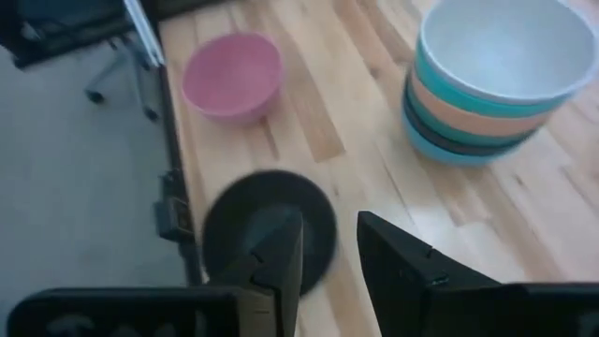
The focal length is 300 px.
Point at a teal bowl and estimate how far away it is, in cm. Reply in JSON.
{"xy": [491, 109], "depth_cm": 26.4}
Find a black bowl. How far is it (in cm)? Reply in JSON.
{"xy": [267, 197], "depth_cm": 37.7}
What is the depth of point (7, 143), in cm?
160.0
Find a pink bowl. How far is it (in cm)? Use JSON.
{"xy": [234, 70], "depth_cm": 48.5}
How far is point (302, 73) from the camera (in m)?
0.501
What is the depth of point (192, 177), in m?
0.448
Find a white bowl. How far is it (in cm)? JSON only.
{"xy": [510, 48], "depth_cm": 32.2}
